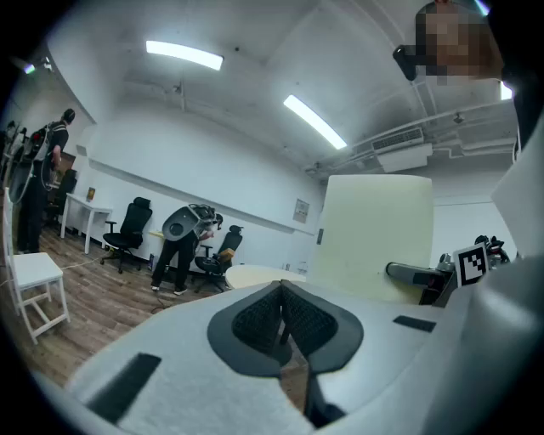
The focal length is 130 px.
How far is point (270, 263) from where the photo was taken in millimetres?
2927

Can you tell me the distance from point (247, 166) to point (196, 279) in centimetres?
247.6

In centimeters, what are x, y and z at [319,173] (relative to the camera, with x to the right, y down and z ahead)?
(122.1, -119.1, 329.4)

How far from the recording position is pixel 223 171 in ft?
7.761

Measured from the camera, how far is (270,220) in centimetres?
283.3

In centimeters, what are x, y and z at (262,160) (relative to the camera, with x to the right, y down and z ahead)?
(-27.4, -129.9, 275.8)

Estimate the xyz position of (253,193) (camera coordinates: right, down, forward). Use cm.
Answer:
(-43.4, -50.8, 265.4)

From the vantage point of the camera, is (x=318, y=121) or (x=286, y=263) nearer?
(x=318, y=121)

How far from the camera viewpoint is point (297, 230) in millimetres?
3252

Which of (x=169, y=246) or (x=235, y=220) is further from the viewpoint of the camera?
(x=235, y=220)

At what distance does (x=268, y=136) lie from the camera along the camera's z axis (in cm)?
247.9

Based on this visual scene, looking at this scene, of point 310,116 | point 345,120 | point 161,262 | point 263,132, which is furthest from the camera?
point 263,132

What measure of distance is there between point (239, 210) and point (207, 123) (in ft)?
6.527

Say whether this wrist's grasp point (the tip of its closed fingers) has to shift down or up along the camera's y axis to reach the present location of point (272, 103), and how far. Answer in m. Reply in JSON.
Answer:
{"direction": "up", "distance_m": 2.039}

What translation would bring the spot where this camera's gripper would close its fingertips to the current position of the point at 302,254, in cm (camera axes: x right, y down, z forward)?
(72.4, 92.7, 315.4)

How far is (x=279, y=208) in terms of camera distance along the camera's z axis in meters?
2.946

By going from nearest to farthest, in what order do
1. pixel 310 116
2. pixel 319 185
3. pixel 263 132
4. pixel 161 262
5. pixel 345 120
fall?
pixel 161 262 < pixel 310 116 < pixel 345 120 < pixel 263 132 < pixel 319 185

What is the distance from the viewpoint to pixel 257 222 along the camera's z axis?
2796mm

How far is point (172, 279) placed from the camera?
5.617 ft

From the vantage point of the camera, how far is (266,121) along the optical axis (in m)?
2.211

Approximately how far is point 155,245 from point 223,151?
2281mm

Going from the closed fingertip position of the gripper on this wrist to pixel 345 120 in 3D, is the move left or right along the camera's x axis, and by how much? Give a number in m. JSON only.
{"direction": "right", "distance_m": 1.301}

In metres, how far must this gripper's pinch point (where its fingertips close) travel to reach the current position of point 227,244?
2.397

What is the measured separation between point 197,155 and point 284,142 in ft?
5.919

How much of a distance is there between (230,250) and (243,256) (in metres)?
0.690

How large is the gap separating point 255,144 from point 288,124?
888 mm
